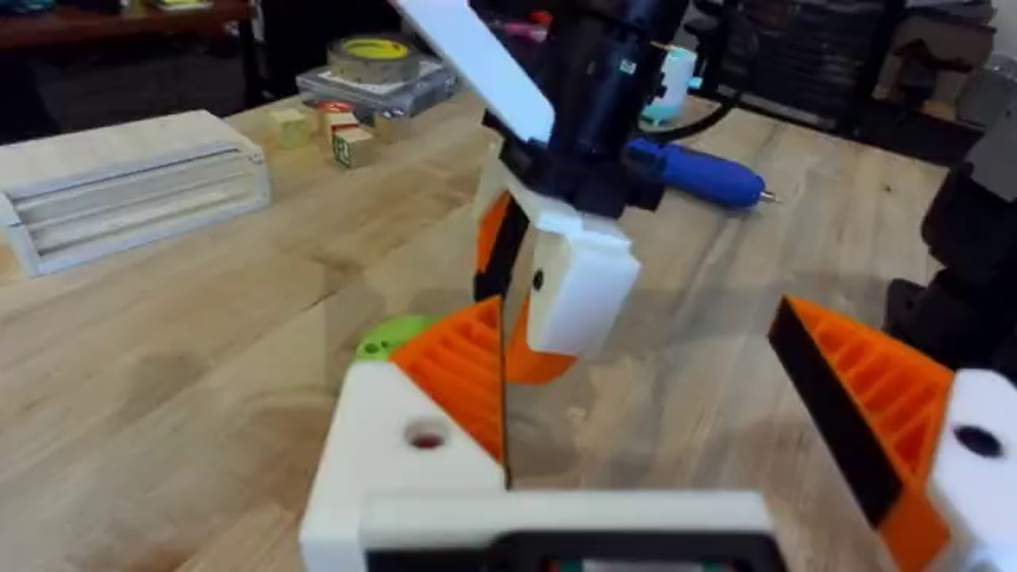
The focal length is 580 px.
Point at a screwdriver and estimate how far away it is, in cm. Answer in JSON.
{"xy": [711, 177], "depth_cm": 61.1}
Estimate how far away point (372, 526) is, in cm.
9.1
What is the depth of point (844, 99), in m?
1.531
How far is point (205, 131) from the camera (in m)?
0.506
